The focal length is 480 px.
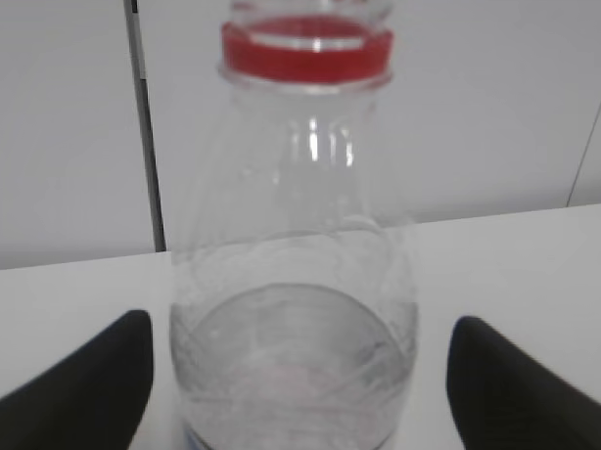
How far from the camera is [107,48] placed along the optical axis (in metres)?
0.316

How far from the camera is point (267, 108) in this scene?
0.365 meters

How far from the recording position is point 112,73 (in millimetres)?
325

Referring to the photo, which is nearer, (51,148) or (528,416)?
(528,416)

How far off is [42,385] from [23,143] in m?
0.311

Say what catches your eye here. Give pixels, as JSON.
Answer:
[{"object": "bottle", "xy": [297, 235]}]

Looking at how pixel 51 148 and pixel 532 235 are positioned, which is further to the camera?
pixel 532 235

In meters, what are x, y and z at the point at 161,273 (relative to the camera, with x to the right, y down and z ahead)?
(-0.107, 0.037, 0.372)

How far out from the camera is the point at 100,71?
32.2 centimetres

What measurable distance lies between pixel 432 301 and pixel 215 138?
0.660 ft

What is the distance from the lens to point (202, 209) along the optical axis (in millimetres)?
383

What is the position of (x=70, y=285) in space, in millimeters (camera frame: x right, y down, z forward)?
(-168, 44, 355)

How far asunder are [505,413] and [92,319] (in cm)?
29.8

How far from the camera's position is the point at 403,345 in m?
0.309

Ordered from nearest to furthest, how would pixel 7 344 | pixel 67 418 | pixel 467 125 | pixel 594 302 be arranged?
1. pixel 67 418
2. pixel 7 344
3. pixel 594 302
4. pixel 467 125

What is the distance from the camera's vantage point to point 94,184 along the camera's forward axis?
14.30 inches

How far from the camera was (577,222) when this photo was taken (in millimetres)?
459

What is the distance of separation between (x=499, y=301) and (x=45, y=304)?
32.0 cm
